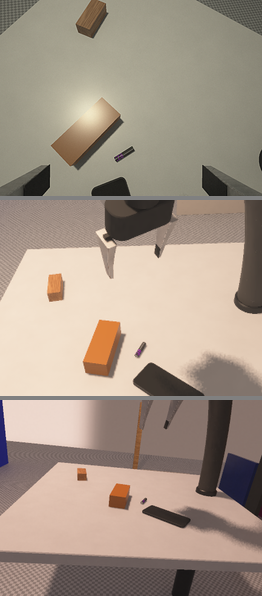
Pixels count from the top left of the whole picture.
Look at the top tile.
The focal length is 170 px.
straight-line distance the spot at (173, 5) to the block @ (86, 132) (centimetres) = 42.9
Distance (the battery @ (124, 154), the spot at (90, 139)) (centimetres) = 7.7
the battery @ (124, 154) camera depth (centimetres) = 34.3
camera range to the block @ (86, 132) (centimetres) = 32.0
